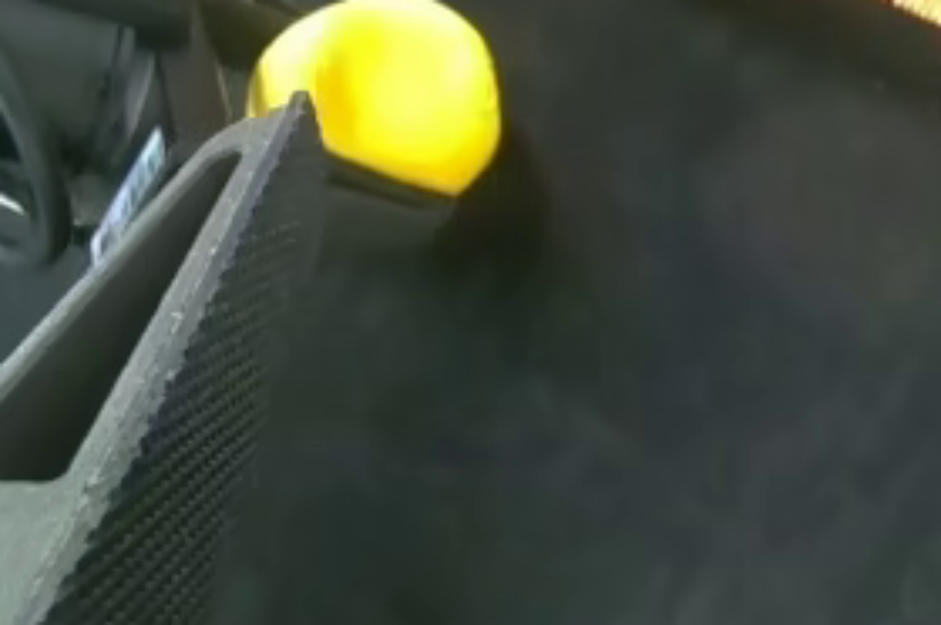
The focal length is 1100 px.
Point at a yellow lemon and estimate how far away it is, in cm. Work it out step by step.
Pixel: (388, 65)
Edge pixels: (288, 30), (500, 133)
Apparent size = √((500 − 288)² + (133 − 30)²) = 236 px
Actual size ≈ 6.4 cm
Depth = focal length × actual size / apparent size = 1100 × 6.4 / 236 = 29.8 cm
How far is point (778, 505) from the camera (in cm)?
28.7
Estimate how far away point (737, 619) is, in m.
0.279
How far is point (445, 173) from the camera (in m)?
0.306
